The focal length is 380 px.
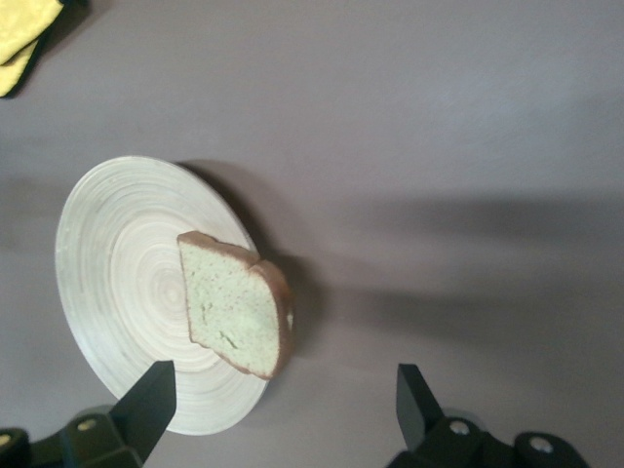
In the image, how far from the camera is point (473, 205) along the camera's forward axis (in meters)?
0.279

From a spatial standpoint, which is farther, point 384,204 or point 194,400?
point 194,400

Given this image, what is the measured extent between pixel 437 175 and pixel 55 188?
0.481 metres

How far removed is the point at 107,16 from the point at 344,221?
33.9 cm

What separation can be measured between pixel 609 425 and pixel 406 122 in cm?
26.4

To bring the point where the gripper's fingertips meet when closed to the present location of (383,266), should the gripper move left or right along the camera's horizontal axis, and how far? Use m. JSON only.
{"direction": "right", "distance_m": 0.069}

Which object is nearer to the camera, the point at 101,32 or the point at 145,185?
the point at 145,185

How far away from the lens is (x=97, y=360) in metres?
0.453

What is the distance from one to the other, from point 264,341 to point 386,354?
108 mm

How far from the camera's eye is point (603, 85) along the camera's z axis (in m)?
0.234

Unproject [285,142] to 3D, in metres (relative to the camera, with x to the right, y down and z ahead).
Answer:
(-0.026, -0.083, 0.336)

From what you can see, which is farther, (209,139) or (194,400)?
(194,400)

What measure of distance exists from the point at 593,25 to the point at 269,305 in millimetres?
285

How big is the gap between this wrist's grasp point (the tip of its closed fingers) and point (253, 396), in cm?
22.4

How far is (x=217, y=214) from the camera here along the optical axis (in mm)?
342

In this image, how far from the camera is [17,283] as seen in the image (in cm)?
57.6

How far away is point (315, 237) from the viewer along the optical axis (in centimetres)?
34.2

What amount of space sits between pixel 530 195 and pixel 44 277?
61.5cm

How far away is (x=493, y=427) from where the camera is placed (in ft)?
0.993

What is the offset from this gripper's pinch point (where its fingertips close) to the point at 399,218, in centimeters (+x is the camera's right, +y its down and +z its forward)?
(7.9, -7.3, 14.1)

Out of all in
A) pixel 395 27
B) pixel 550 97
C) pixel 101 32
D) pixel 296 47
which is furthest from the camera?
pixel 101 32

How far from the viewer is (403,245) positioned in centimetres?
30.7

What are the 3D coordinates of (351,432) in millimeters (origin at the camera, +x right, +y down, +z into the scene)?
(36, 191, 363)

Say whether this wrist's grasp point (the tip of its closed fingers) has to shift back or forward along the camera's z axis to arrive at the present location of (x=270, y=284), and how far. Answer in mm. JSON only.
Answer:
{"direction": "forward", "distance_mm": 131}

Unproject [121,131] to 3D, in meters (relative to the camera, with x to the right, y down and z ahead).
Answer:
(-0.217, -0.117, 0.420)

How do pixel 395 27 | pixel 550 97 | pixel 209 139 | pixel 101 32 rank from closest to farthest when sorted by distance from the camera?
pixel 550 97, pixel 395 27, pixel 209 139, pixel 101 32

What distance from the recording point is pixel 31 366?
1.982 ft
